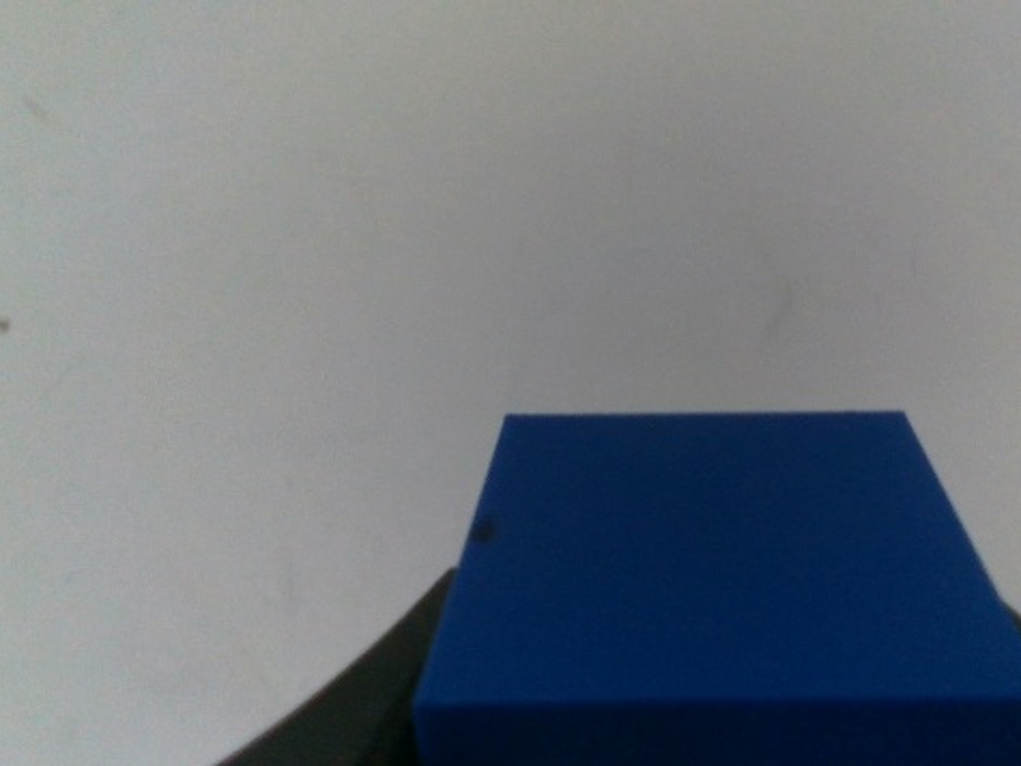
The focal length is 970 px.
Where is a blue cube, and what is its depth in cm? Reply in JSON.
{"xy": [725, 586], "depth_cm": 9.3}
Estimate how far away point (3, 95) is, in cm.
26.1
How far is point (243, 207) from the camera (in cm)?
26.4
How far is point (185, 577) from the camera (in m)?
0.28
